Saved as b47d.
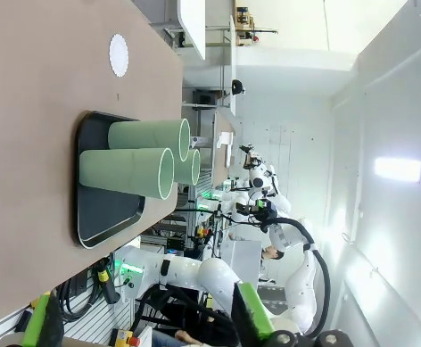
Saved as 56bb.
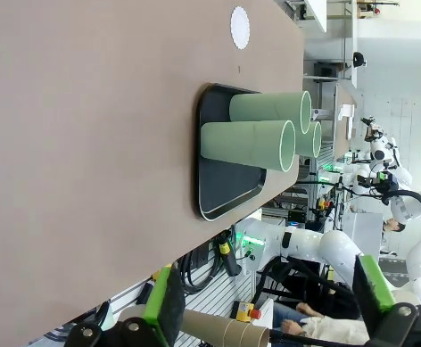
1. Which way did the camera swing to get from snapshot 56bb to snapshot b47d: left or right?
right
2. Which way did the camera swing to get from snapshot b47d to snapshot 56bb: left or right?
left
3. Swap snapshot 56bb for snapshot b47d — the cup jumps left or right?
left
